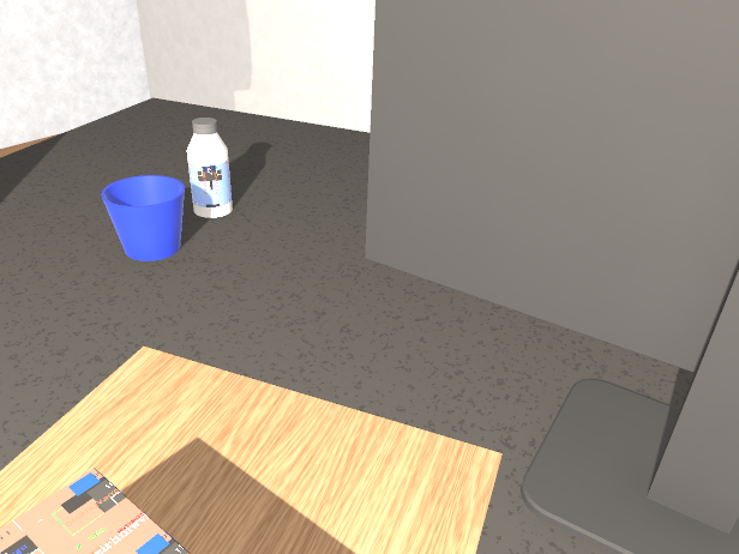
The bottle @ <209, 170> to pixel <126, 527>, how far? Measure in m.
Approximately 0.548 m
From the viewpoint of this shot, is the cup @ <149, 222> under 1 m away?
Yes
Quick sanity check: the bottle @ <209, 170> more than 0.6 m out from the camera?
Yes
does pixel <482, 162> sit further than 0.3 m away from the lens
Yes
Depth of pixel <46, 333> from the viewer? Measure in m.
Approximately 0.610 m
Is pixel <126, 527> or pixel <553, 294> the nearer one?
Pixel <126, 527>
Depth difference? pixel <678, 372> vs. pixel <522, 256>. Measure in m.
Approximately 0.141 m
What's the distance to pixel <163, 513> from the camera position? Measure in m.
Approximately 0.440 m
